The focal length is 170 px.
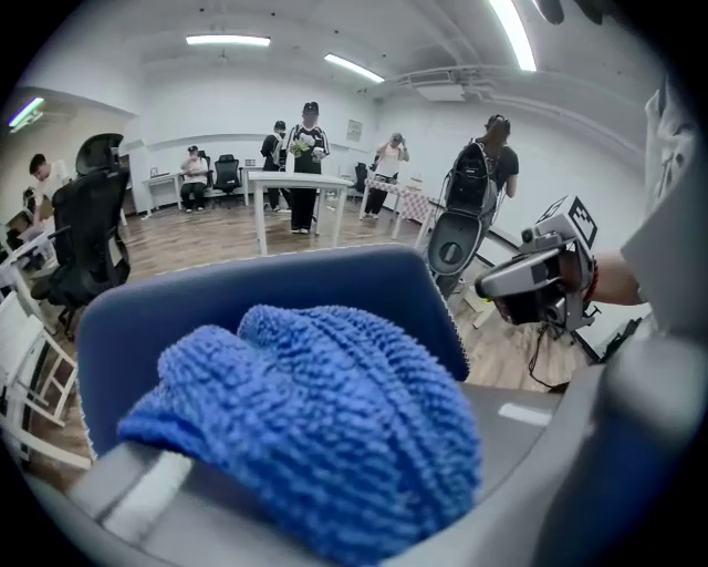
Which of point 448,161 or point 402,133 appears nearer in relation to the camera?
point 448,161

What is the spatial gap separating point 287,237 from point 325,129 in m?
3.565

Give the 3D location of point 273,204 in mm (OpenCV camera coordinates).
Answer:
(-1380, -1390, 2787)

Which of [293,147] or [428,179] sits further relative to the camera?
[428,179]

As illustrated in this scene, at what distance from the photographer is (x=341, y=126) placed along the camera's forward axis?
350.4cm

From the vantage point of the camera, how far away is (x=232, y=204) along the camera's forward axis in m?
2.909

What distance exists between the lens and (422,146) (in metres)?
3.060

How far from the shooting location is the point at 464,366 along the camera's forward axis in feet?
0.653

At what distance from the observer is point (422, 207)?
2109 millimetres

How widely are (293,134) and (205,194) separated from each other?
2.885m

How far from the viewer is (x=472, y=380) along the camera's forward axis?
82.2cm

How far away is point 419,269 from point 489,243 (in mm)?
3594

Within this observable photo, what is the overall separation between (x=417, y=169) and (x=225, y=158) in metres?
4.241

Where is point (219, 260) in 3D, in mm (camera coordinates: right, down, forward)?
(-1253, -179, 1383)

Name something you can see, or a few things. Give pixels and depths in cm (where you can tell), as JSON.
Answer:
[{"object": "white table", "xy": [293, 184], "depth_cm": 124.4}, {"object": "cloth", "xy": [321, 420]}]

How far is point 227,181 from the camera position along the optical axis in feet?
8.672

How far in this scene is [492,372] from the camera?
856 mm

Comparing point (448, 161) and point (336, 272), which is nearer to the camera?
point (336, 272)
